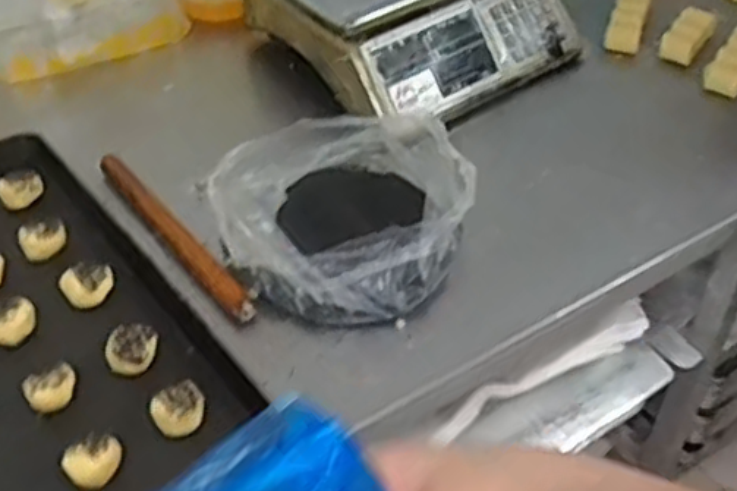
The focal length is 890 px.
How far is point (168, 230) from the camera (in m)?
0.923
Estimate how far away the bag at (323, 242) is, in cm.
91.4
